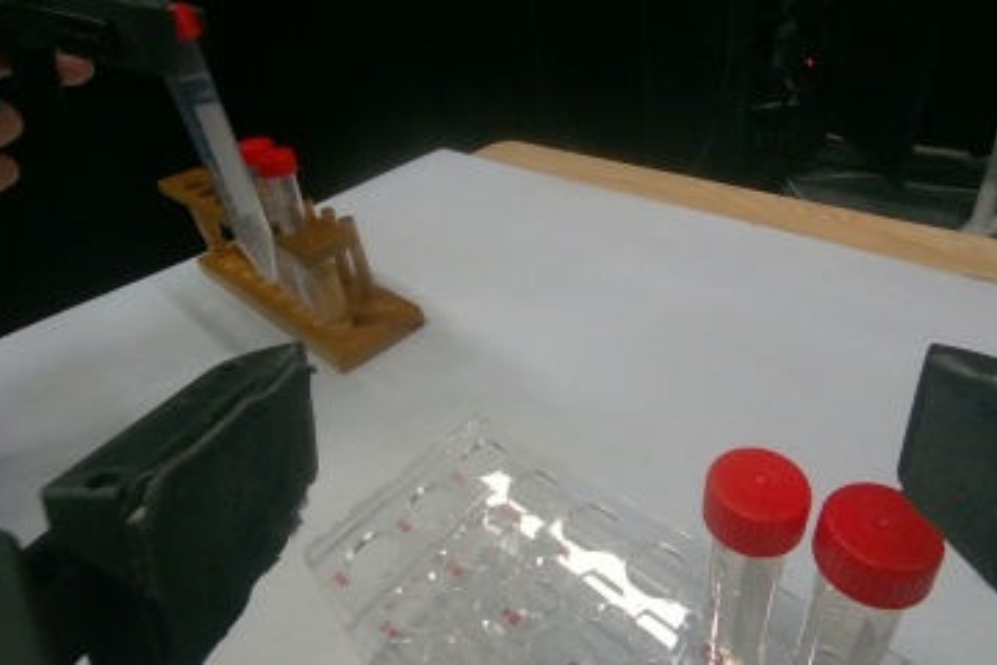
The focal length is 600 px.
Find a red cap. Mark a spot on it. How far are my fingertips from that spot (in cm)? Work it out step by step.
Where the fingertips would meet: pixel (592, 367), depth ≈ 11.2 cm
Red cap: pixel (754, 483), depth ≈ 12.2 cm
Forward = object depth - fingertip depth = 12.2 - 11.2 = 1.0 cm
Right of the fingertips ≈ 3.4 cm
Down from the fingertips ≈ 2.4 cm
Total distance = sqrt(forward^2 + right^2 + down^2) = sqrt(1.0^2 + 3.4^2 + 2.4^2) = 4.3 cm
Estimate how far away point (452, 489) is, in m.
0.203
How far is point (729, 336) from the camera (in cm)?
36.2
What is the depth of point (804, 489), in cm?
12.0
